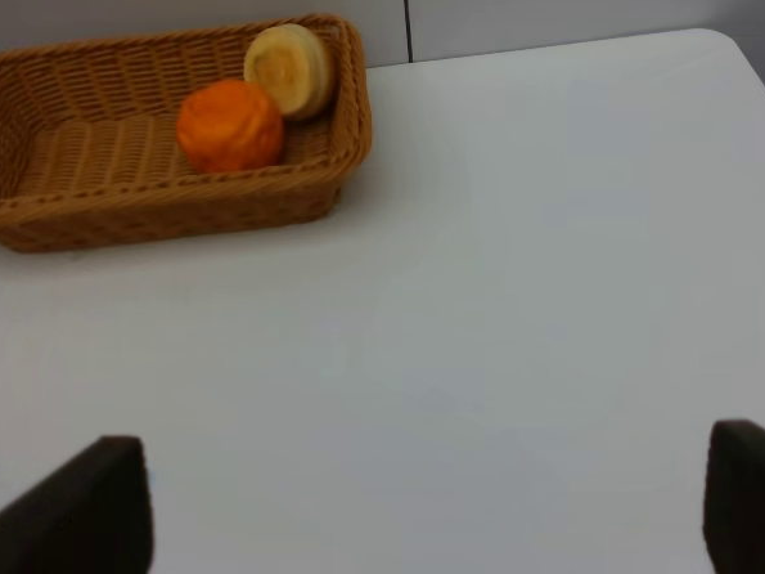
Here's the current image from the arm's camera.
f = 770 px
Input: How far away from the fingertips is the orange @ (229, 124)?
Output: 44.5 cm
